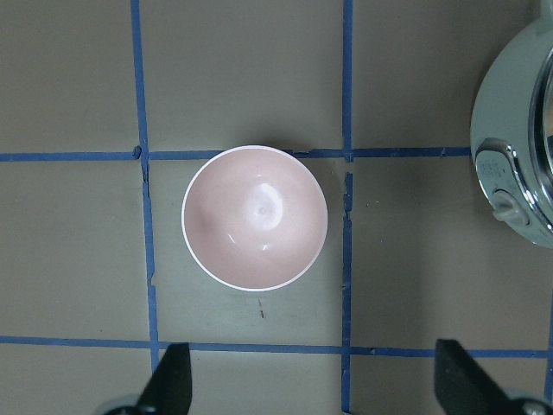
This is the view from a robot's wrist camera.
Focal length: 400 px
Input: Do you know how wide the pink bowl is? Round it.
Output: 6 inches
